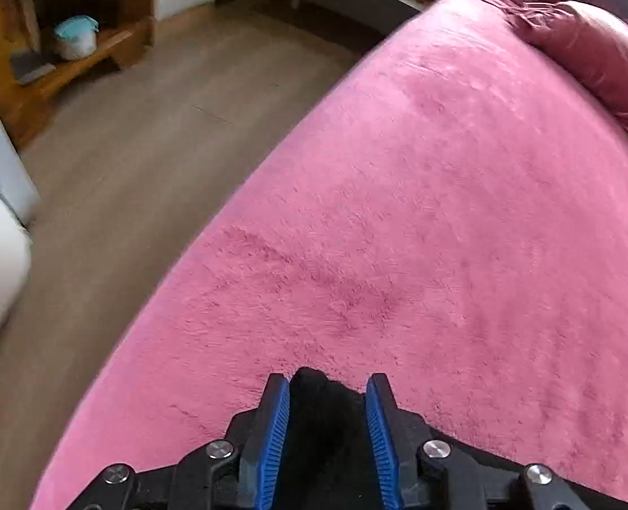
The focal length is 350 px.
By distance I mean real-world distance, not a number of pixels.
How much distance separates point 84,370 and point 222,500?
24.56 inches

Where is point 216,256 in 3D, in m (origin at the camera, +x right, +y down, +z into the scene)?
(-0.050, 0.000, 0.176)

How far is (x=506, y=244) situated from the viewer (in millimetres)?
223

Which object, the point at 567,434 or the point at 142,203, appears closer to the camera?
the point at 567,434

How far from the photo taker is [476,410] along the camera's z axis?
0.16 metres

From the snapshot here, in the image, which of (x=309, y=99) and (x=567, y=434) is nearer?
(x=567, y=434)

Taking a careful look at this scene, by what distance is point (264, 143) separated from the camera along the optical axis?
0.84m

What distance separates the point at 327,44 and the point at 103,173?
0.91 meters

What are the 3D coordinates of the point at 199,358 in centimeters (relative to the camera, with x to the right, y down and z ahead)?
(-5.3, 4.6, 14.8)

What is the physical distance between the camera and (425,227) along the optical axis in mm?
209

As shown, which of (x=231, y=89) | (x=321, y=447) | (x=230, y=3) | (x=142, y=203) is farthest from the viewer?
(x=230, y=3)

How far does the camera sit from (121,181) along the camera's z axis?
70.1 cm

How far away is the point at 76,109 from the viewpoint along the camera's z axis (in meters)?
0.76

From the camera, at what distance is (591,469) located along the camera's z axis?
157mm

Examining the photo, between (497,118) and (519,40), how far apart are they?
0.45 metres

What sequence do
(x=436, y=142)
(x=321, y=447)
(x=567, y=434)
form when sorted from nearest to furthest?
(x=321, y=447)
(x=567, y=434)
(x=436, y=142)

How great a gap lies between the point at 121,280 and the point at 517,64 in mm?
799

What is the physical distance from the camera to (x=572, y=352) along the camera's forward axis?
0.20 metres

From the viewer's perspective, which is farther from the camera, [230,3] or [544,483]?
[230,3]

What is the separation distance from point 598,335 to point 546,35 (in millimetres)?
711

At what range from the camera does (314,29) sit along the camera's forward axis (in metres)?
1.18

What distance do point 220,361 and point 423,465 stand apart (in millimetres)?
106

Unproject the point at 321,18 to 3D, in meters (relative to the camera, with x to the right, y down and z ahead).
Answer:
(0.021, -1.004, 1.231)
